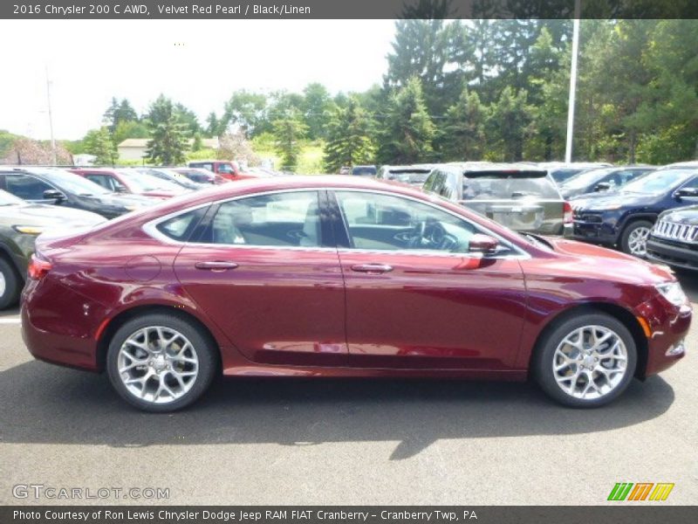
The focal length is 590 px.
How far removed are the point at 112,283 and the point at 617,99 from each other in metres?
37.0

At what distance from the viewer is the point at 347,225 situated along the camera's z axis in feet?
13.6

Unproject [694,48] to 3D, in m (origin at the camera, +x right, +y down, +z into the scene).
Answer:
(16.67, -10.31, 28.30)

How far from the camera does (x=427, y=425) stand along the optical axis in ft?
12.9

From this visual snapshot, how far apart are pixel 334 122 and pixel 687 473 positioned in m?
51.8

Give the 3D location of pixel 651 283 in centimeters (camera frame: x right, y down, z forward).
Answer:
(216, 15, 419)

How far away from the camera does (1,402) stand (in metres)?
4.30

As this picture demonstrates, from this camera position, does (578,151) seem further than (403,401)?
Yes

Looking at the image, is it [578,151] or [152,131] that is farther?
[152,131]

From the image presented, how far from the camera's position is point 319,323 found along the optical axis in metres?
4.03

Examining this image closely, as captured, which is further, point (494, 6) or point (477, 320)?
point (494, 6)

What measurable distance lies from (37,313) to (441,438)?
290 centimetres

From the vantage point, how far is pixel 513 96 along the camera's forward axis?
5247 centimetres

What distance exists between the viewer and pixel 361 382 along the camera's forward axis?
474 cm

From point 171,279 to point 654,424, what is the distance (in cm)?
341

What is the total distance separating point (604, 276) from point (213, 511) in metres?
2.96

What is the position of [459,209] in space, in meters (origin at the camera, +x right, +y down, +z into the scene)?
(0.80, -0.38, 4.22)

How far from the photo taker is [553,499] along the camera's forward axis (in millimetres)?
3088

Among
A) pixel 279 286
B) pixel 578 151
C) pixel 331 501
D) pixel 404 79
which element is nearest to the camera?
pixel 331 501

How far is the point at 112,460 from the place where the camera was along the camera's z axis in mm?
3490

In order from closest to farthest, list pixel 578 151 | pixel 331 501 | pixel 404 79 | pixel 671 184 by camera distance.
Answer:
pixel 331 501 < pixel 671 184 < pixel 578 151 < pixel 404 79

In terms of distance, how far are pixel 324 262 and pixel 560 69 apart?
49.5 m

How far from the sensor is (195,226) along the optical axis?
4.14 m
